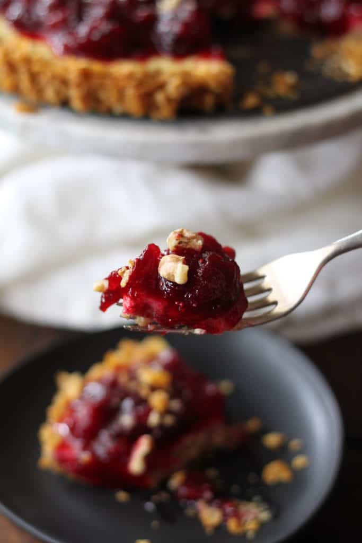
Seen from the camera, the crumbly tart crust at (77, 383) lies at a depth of 21.4 inches.
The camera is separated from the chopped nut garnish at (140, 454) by 20.0 inches.
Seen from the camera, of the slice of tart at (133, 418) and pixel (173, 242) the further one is the slice of tart at (133, 418).
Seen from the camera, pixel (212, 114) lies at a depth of 24.1 inches.
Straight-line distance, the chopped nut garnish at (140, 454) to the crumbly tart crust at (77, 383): 2.1 inches.
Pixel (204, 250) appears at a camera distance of 17.0 inches.
